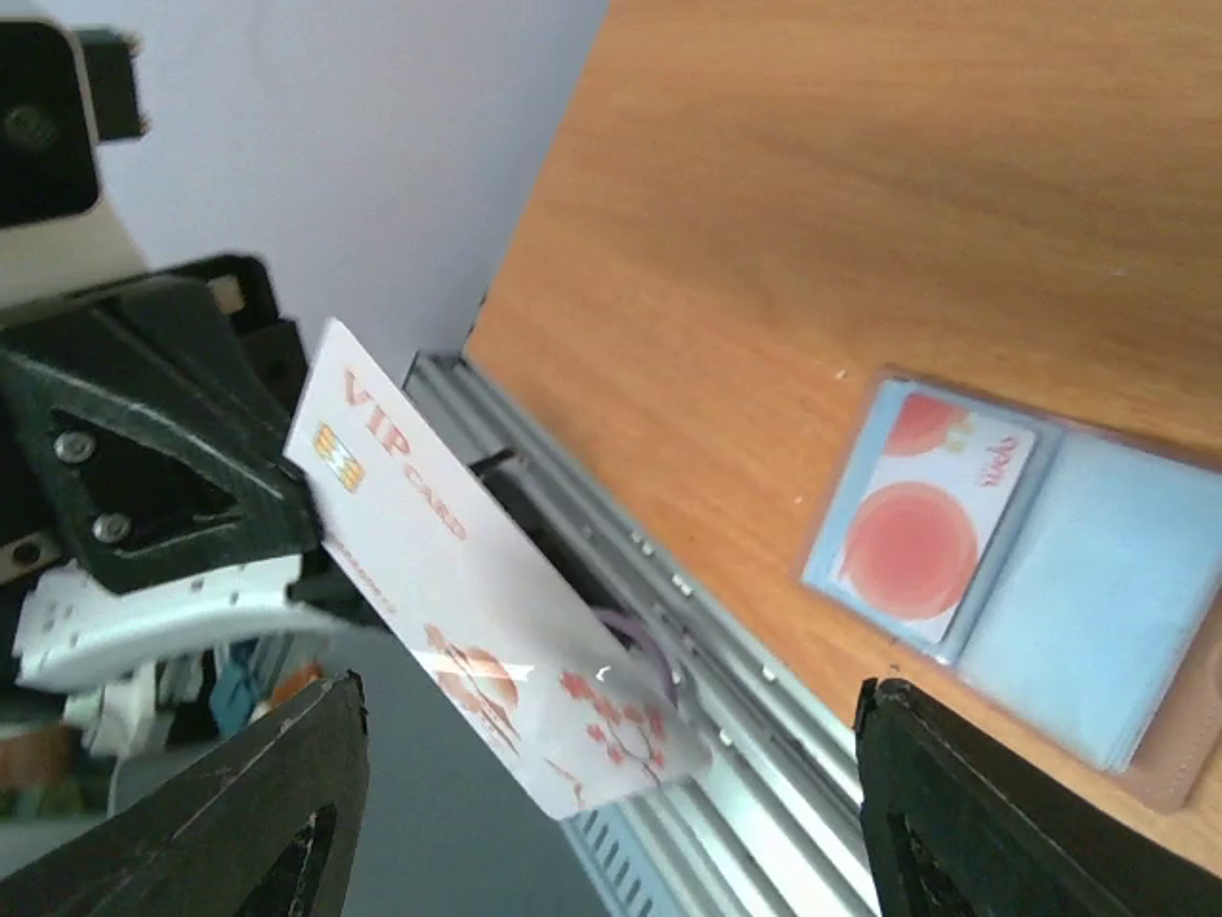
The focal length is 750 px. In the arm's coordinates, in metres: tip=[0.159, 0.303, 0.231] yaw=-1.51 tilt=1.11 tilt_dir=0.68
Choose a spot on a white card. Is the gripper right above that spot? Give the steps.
White card: at (579, 721)
Spot straight below the gripper: (1140, 729)
Error right in the picture ≈ -0.024 m
Error up in the picture ≈ 0.000 m
Picture right, in the arm's axes = (cos(yaw), sin(yaw)) = (cos(-1.51), sin(-1.51)) = (0.061, -0.998)
Picture up, in the arm's axes = (-sin(yaw), cos(yaw)) = (0.998, 0.061)
Move = error right × picture right + error up × picture up = -0.024 × (0.061, -0.998) + 0.000 × (0.998, 0.061) = (-0.001, 0.024) m
Target = tip + move = (0.159, 0.303) + (-0.001, 0.024) = (0.158, 0.327) m
Length of the move = √((-0.001)² + 0.024²) = 0.024 m
Lined up (within 0.02 m)? 0.024 ≥ 0.02, so no
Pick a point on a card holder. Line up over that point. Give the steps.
Card holder: at (1033, 549)
Spot straight below the gripper: (1140, 729)
Error right in the picture ≈ -0.021 m
Error up in the picture ≈ 0.058 m
Picture right, in the arm's axes = (cos(yaw), sin(yaw)) = (cos(-1.51), sin(-1.51)) = (0.061, -0.998)
Picture up, in the arm's axes = (-sin(yaw), cos(yaw)) = (0.998, 0.061)
Move = error right × picture right + error up × picture up = -0.021 × (0.061, -0.998) + 0.058 × (0.998, 0.061) = (0.057, 0.024) m
Target = tip + move = (0.159, 0.303) + (0.057, 0.024) = (0.216, 0.327) m
Length of the move = √(0.057² + 0.024²) = 0.062 m
Already lined up (within 0.02 m)? 0.062 ≥ 0.02, so no
